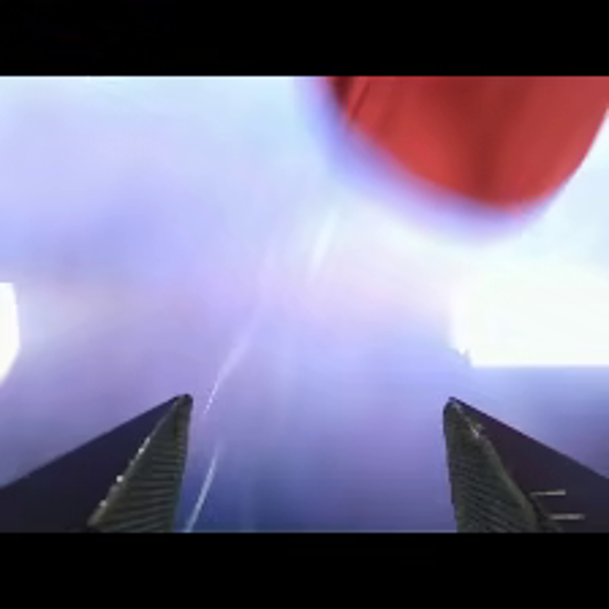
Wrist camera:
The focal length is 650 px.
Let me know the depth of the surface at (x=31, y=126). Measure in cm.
27
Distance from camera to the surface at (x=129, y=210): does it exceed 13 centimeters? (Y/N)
Y.
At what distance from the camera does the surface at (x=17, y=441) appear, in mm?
320
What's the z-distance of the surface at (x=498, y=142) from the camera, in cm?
27
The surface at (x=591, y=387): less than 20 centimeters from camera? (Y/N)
N.
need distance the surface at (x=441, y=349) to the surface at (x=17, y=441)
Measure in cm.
21
